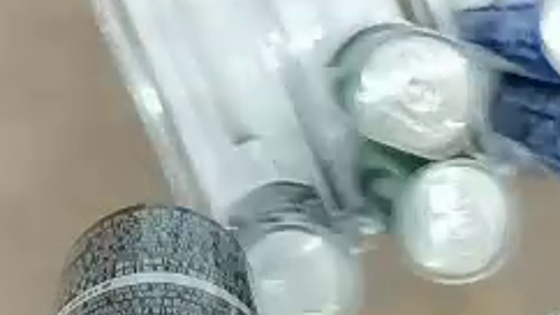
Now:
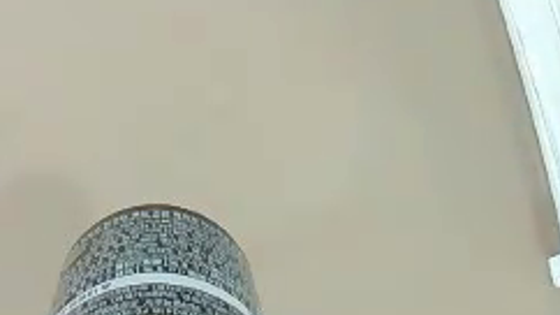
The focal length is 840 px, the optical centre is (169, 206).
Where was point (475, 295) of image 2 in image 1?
hidden
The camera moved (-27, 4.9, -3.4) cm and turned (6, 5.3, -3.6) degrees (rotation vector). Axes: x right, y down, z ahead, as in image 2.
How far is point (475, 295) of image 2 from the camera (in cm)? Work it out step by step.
Match in image 1: hidden, so can't triangulate
Depth by eye ≈ 51.0 cm
